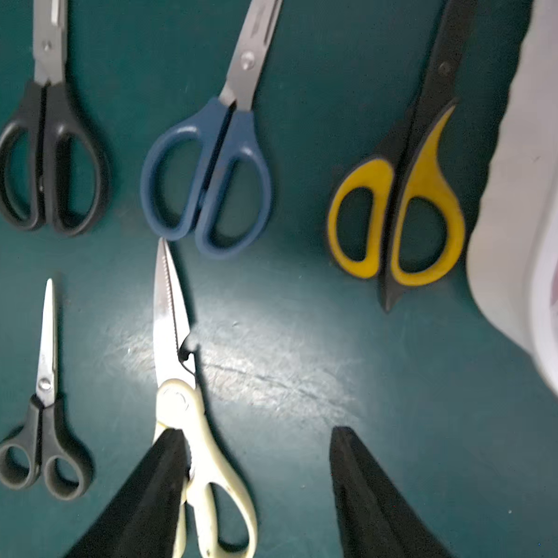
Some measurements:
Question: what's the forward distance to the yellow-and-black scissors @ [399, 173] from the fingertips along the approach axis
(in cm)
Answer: 9.8 cm.

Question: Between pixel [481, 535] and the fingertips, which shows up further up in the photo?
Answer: The fingertips.

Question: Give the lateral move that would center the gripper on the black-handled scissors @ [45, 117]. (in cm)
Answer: 11.3 cm left.

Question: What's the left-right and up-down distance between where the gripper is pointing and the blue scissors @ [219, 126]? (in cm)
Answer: 1.8 cm left, 7.9 cm up.

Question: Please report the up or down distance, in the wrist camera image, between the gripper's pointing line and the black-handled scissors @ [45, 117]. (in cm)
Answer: 8.3 cm up.

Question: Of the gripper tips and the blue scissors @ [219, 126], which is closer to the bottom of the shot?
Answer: The gripper tips.

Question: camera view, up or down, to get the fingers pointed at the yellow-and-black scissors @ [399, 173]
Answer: Up.

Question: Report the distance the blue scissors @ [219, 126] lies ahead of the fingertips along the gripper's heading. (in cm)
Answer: 11.1 cm.

